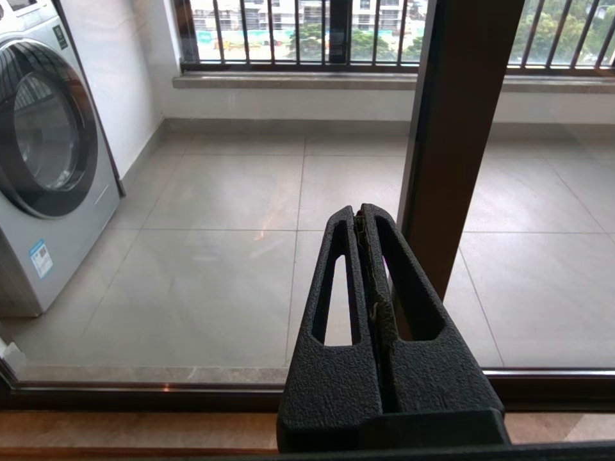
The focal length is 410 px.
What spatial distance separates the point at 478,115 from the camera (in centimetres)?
49.6

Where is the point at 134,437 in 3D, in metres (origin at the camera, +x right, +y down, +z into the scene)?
(-0.409, 0.493, 0.987)

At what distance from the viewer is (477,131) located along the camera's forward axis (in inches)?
20.08

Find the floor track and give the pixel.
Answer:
(169,392)

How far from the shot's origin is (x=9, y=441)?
991mm

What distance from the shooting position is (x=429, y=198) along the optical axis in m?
0.581

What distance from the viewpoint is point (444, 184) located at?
1.847 feet

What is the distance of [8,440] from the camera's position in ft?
3.250

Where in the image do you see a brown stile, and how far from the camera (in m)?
(457,129), 0.509 m

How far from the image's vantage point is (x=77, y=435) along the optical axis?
98.9 centimetres

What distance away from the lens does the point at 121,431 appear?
3.280 ft
